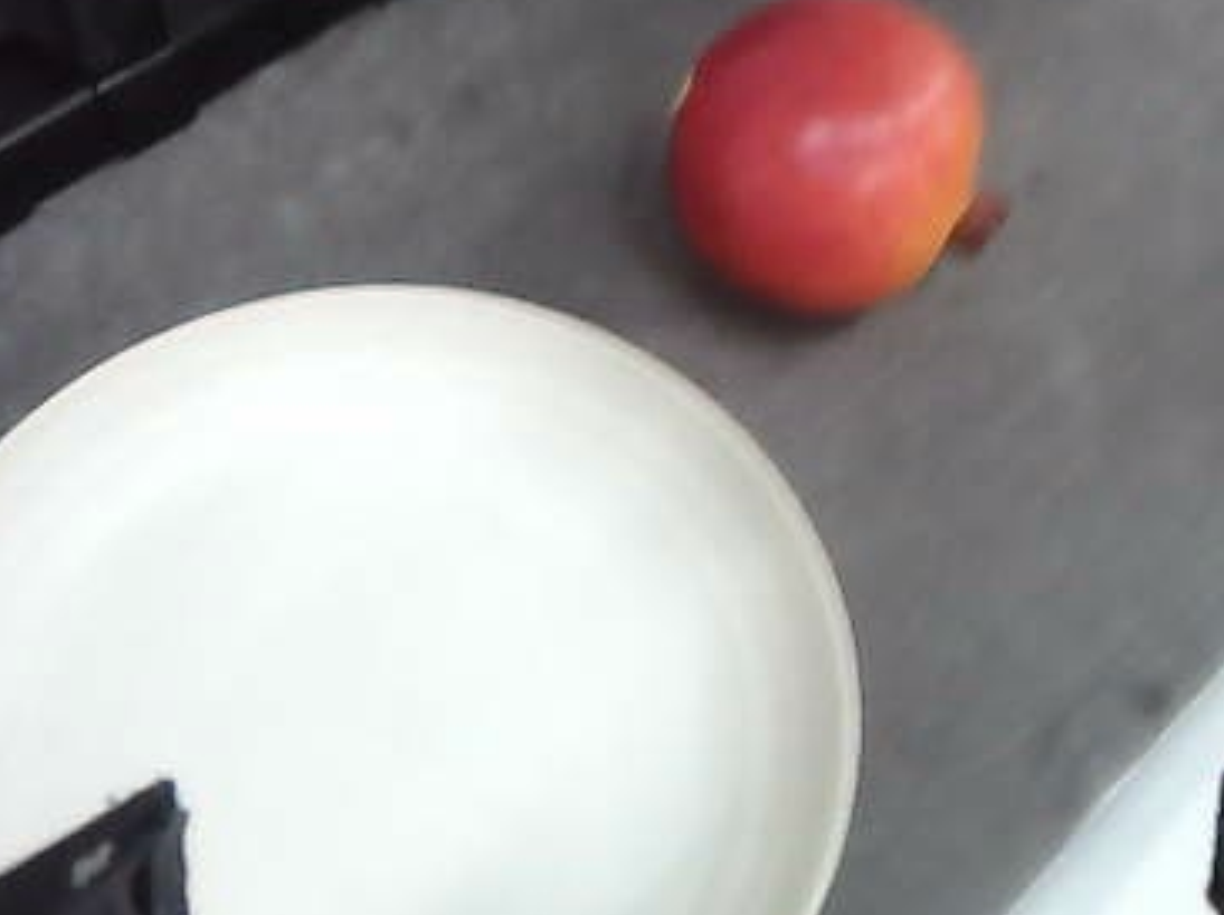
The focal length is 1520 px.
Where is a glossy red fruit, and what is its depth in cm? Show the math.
Pixel: (829, 115)
Endpoints: (692, 242), (968, 58)
Size in pixels = √((968 − 692)² + (242 − 58)²) = 332 px
Real size ≈ 8.4 cm
Depth = focal length × real size ÷ size in pixels = 1520 × 8.4 ÷ 332 = 38.5 cm
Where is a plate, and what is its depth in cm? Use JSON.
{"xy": [464, 618], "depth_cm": 35.7}
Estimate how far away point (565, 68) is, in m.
0.454
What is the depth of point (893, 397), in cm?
41.2
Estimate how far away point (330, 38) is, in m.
0.447
